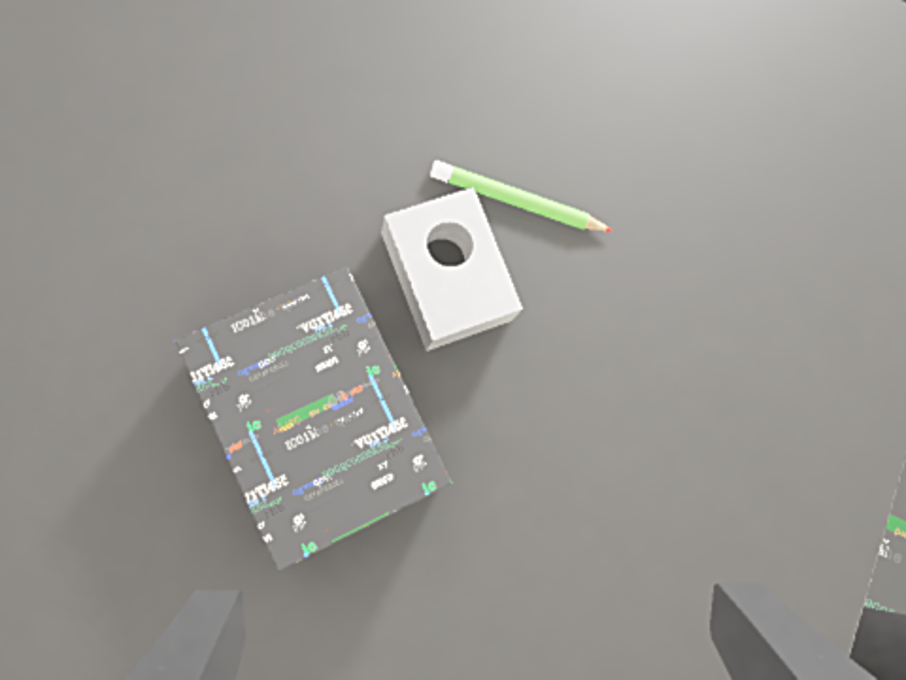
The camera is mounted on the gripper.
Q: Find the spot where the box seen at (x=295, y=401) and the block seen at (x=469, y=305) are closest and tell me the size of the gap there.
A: 2.7 centimeters
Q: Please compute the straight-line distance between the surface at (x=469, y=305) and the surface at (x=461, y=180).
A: 8.5 centimeters
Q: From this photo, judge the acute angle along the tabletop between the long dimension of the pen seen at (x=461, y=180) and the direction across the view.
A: 17°
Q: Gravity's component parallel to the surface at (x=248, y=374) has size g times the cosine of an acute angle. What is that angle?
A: 90°
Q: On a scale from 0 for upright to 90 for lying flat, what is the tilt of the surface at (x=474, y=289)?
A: 90°
